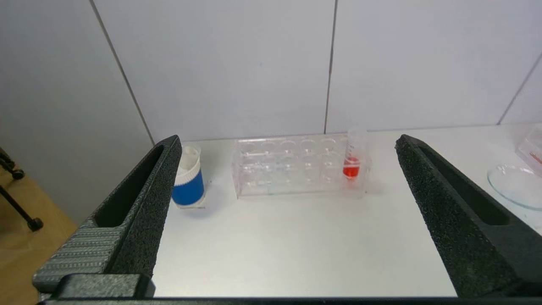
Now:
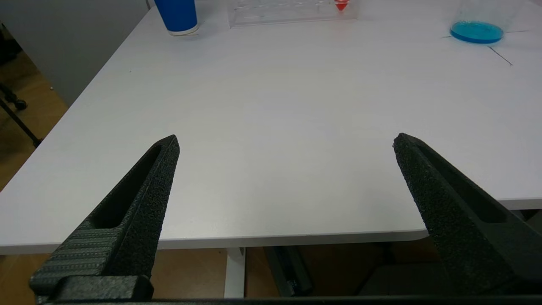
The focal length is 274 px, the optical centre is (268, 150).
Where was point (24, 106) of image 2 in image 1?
[22, 175]
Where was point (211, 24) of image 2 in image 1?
[218, 194]
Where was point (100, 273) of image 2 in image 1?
on the gripper
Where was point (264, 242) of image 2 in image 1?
out of view
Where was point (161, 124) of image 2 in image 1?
out of view
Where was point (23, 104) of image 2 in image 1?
[21, 174]
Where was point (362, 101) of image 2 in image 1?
out of view
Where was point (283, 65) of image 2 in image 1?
[295, 280]
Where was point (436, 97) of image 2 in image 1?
out of view
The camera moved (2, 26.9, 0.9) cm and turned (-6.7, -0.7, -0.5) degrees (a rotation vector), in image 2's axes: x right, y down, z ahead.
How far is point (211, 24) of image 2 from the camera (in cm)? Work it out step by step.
Same point in image 1: (218, 194)
Lens distortion: small
Corrected for the turn = (218, 194) rotated by (6.7, 0.7, 0.5) degrees = (222, 161)
Shift in y = 161 − 24 = 137 px
Pixels from centre = 161 − 150 = 11 px
Depth = (focal length × move down − pixels from centre × move ahead) ÷ shift = (274 × 26.9 − 11 × 0.9) ÷ 137 = (7370.6 − 9.9) ÷ 137 = 7360.7 ÷ 137 = 53.7 cm
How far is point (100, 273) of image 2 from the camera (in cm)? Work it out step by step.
Same point in image 1: it moves with the camera, so can't triangulate
Depth ≈ 6.3 cm
